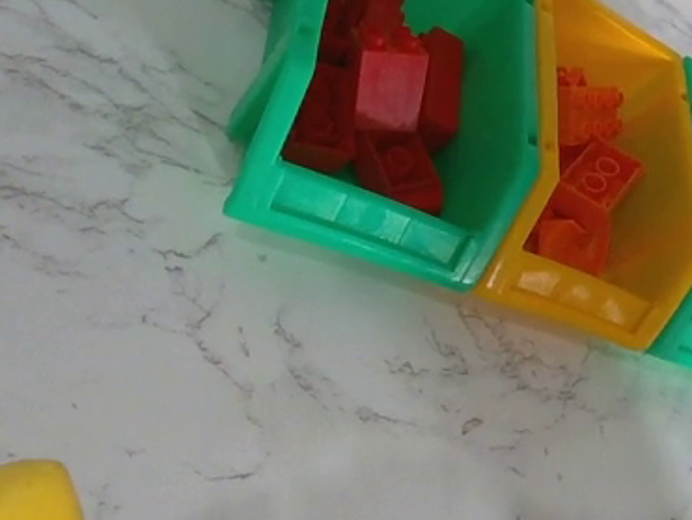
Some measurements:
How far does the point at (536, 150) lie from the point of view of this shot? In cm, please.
Its depth is about 32.1 centimeters.

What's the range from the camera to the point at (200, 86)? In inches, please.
I'd estimate 13.6 inches.

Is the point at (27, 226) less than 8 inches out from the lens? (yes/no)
no

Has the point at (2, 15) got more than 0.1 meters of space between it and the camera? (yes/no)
yes

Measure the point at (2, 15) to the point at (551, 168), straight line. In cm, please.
My estimate is 23.6 centimeters.

